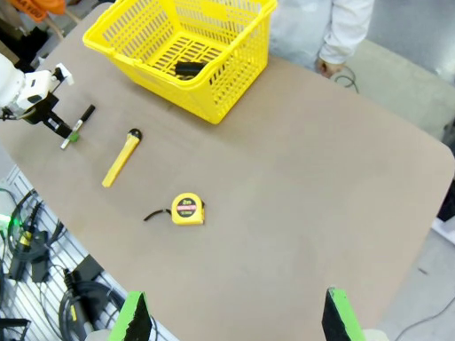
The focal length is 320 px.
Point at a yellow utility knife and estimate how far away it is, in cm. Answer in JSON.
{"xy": [133, 136], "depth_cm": 67.6}
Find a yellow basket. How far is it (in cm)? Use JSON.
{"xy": [167, 22], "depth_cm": 72.1}
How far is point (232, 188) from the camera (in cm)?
60.6
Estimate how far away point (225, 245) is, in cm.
57.5
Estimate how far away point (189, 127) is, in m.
0.671
